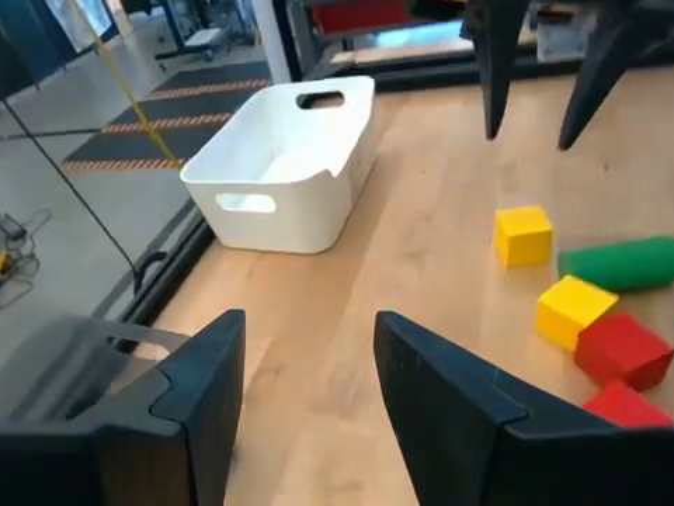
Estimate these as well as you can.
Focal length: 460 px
Q: Sorting the image centre and the green cylinder at (x=628, y=266) by x ascending, which comes first, the centre or the object?
A: the centre
Q: Which side of the green cylinder at (x=628, y=266) do I put my fingers on to slide it farther from the gripper, right or left, in the camera view?
A: left
